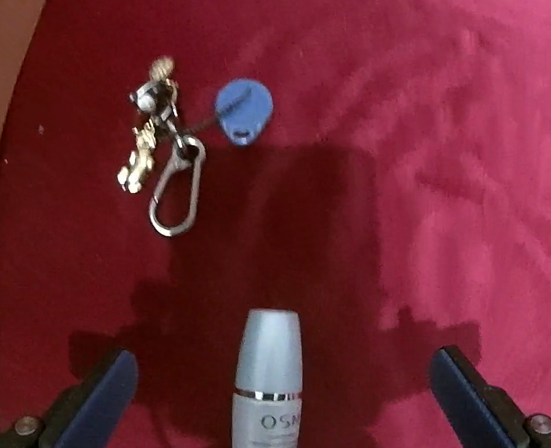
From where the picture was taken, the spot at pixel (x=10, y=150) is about 0.158 metres away.
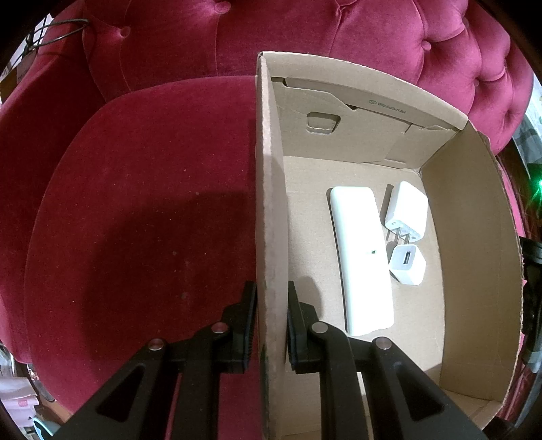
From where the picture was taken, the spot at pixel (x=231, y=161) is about 0.207 metres away.
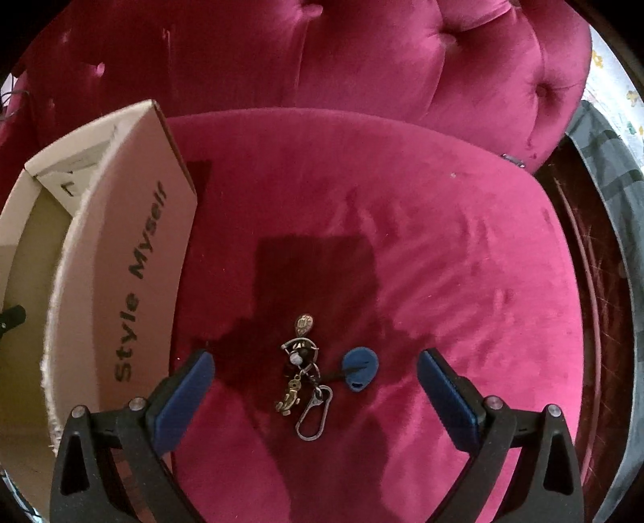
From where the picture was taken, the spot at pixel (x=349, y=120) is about 0.262 metres away.
